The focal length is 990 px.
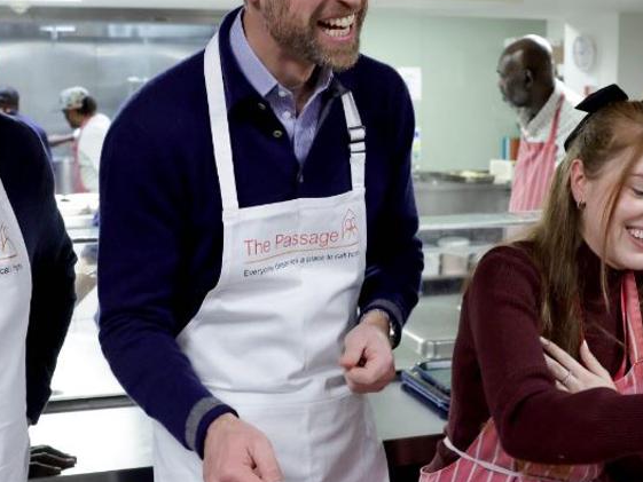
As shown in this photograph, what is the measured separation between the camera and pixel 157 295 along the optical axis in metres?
1.67

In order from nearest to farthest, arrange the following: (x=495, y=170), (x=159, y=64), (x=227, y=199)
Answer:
(x=227, y=199) → (x=159, y=64) → (x=495, y=170)

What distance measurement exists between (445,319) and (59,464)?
1392mm

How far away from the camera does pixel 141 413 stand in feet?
8.75

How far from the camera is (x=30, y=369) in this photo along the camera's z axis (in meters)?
1.77

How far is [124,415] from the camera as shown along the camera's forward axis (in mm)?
2680

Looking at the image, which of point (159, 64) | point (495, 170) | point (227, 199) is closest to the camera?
point (227, 199)

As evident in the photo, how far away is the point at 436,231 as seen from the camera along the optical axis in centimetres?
319

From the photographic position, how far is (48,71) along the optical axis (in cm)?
552

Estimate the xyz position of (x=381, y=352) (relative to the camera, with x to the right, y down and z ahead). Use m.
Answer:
(0.10, 0.19, 1.69)

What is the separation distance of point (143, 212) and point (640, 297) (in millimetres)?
909

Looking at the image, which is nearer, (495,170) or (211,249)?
(211,249)

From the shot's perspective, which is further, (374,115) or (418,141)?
(418,141)

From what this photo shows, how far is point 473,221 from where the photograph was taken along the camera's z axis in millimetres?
3300

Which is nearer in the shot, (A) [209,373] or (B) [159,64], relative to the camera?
(A) [209,373]

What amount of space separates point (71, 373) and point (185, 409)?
4.75 ft

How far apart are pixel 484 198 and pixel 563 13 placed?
4.19ft

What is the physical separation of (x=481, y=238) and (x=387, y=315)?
1502 mm

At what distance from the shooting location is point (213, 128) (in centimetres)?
168

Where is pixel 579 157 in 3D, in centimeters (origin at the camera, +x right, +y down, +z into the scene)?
(46, -15, 176)

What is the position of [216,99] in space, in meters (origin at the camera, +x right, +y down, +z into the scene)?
(-0.18, -0.24, 1.69)

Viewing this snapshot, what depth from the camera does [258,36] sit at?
5.61 feet

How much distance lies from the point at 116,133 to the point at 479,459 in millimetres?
853
